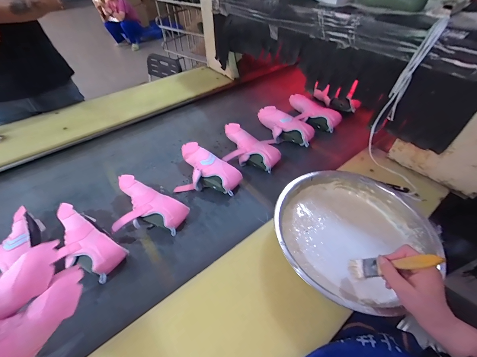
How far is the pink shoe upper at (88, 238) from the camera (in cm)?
58.0
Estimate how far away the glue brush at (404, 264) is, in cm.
38.8
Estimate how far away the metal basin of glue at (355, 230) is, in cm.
52.1
